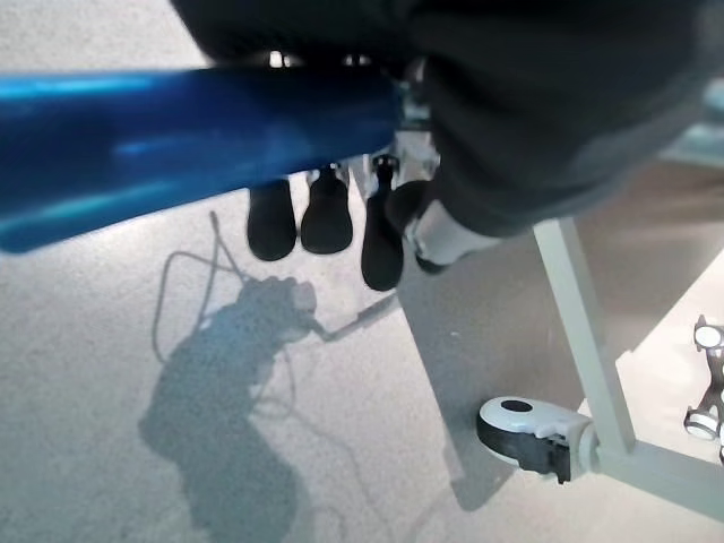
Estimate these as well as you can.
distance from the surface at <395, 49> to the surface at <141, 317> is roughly 0.37 meters
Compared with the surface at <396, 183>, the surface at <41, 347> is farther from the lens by 0.17 meters.
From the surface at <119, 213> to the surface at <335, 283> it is 0.38 meters.
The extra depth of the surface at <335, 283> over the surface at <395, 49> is 0.38 meters.
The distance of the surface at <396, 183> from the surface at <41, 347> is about 0.36 meters.
